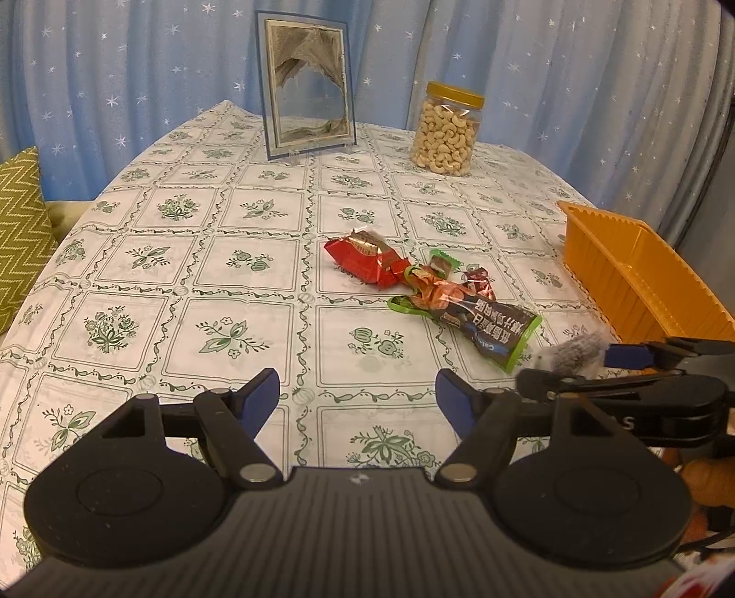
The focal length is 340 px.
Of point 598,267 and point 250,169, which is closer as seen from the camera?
point 598,267

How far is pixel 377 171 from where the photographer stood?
466mm

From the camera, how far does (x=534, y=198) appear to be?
50.3cm

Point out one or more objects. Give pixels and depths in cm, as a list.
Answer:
- patterned desk (239, 258): 28.5 cm

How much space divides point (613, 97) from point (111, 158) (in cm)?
140.5

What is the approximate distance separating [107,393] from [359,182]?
1.204 feet

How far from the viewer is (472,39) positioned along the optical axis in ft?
2.087

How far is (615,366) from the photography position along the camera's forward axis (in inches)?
7.84

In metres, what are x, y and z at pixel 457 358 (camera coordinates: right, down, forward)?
(0.071, 0.048, 0.236)

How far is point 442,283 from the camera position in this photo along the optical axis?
25.3 cm

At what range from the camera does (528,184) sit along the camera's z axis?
55.3 cm

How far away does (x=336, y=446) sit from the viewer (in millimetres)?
175

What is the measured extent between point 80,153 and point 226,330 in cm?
94.6

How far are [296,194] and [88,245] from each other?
0.791 feet

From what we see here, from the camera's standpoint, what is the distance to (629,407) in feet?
0.339

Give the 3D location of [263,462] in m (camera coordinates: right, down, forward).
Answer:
(-0.020, 0.036, 0.063)

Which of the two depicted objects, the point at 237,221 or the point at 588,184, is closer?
the point at 237,221

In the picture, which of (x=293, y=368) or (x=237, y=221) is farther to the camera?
(x=237, y=221)
